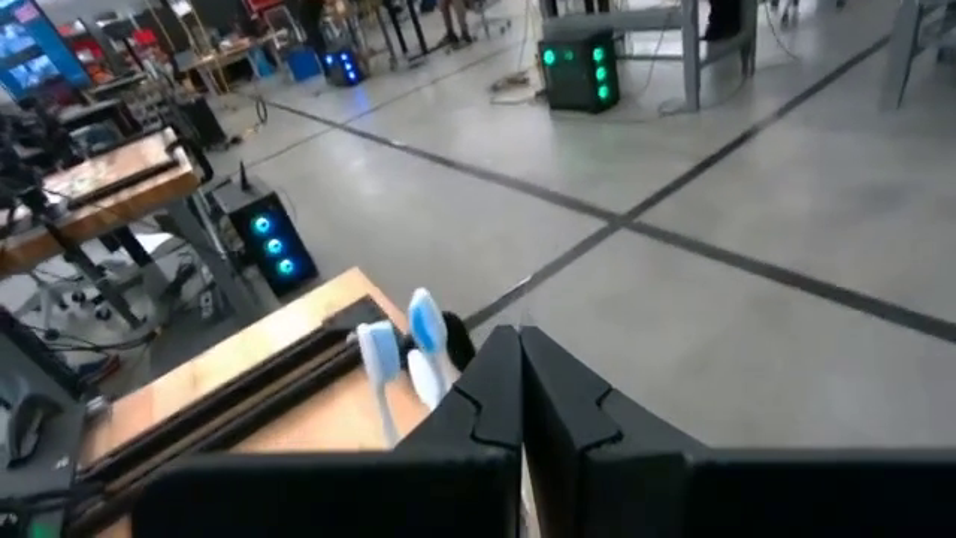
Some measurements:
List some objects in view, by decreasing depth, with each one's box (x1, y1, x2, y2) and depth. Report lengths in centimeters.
1. blue bin: [287, 48, 321, 82], 626.7 cm
2. black computer tower: [321, 46, 367, 87], 590.0 cm
3. black computer tower: [538, 30, 620, 114], 316.5 cm
4. black computer tower: [211, 181, 318, 297], 223.0 cm
5. black metal rail: [67, 158, 181, 211], 152.2 cm
6. wooden table: [0, 130, 199, 275], 146.5 cm
7. wooden table: [82, 269, 427, 538], 44.4 cm
8. blue and white toothbrush: [356, 321, 400, 447], 21.6 cm

